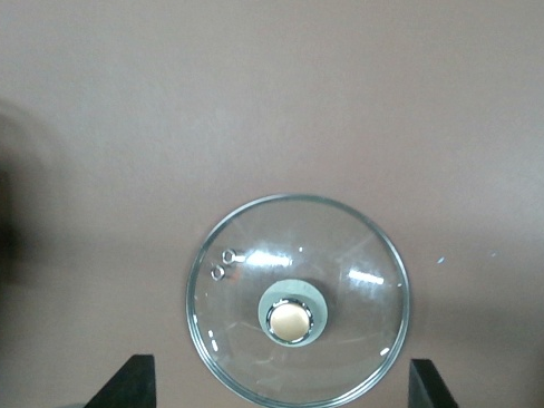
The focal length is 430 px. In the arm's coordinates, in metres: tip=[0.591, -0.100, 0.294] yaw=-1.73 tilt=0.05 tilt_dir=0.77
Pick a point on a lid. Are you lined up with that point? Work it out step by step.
Lid: at (298, 287)
Where the gripper would land: (313, 260)
Gap right in the picture ≈ -0.014 m
Gap up in the picture ≈ -0.021 m
Picture right, in the arm's axes = (cos(yaw), sin(yaw)) = (cos(-1.73), sin(-1.73)) = (-0.159, -0.987)
Picture up, in the arm's axes = (-sin(yaw), cos(yaw)) = (0.987, -0.159)
Move = gap right × picture right + gap up × picture up = -0.014 × (-0.159, -0.987) + (-0.021) × (0.987, -0.159) = (-0.019, 0.017) m
New position = tip + move = (0.591, -0.100) + (-0.019, 0.017) = (0.572, -0.083) m
Distance to move = √((-0.019)² + 0.017²) = 0.025 m
Lined up (within 0.02 m)? 0.025 ≥ 0.02, so no
